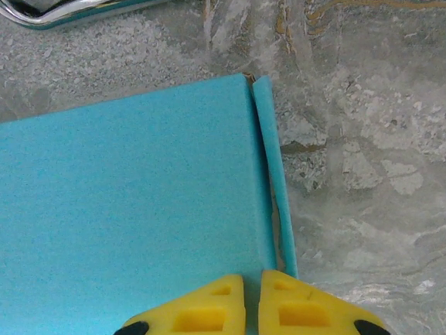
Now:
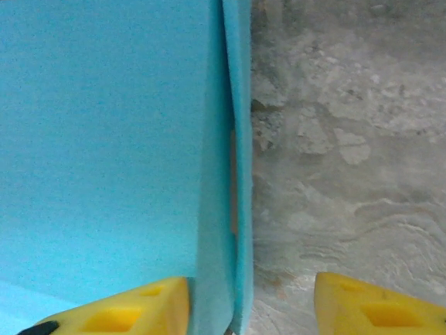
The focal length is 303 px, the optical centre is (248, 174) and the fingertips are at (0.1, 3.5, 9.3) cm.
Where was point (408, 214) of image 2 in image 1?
out of view
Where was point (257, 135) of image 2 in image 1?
[301, 177]
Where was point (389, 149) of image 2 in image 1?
[442, 175]
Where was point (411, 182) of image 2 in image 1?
out of view
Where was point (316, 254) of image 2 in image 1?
[379, 291]
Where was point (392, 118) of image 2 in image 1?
[441, 143]
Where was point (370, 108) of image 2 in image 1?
[417, 136]
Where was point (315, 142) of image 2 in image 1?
[363, 177]
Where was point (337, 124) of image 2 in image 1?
[384, 155]
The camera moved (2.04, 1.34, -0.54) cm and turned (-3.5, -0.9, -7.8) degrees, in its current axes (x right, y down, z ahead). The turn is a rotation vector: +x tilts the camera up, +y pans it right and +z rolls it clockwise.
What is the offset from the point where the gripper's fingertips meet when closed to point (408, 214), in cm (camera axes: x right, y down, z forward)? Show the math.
In image 1: out of view, so can't triangulate
Estimated depth ≈ 12.2 cm
Right of the camera = (x − centre x) × depth ÷ focal length = (408 − 248) × 12.2 ÷ 303 = 6.4 cm
Down from the camera = (y − centre y) × depth ÷ focal length = (214 − 174) × 12.2 ÷ 303 = 1.6 cm
From the fingertips = (right, down, depth) − fingertips = (6.4, 1.6, 12.2) − (0.1, 3.5, 9.3) = (6.3, -1.9, 2.9) cm
Would the fingertips close on that exact spot? no
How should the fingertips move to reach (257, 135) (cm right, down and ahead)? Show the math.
In image 1: (301, 177)
Lens distortion: small
Corrected for the turn = (301, 177) rotated by (3.5, 0.9, 7.8) degrees = (306, 166)
Disparity in x = 306 − 257 = 49 px
Pixels from centre = 306 − 248 = 58 px
Depth = (focal length × move right − pixels from centre × move ahead) ÷ disparity = (303 × 2.04 − 58 × (-0.54)) ÷ 49 = (618.12 − (-31.32)) ÷ 49 = 649.44 ÷ 49 = 13.3 cm
Right of the camera = (x − centre x) × depth ÷ focal length = (257 − 248) × 13.3 ÷ 303 = 0.4 cm
Down from the camera = (y − centre y) × depth ÷ focal length = (135 − 174) × 13.3 ÷ 303 = -1.7 cm
From the fingertips = (right, down, depth) − fingertips = (0.4, -1.7, 13.3) − (0.1, 3.5, 9.3) = (0.3, -5.2, 4.0) cm
Would the fingertips close on that exact spot? no
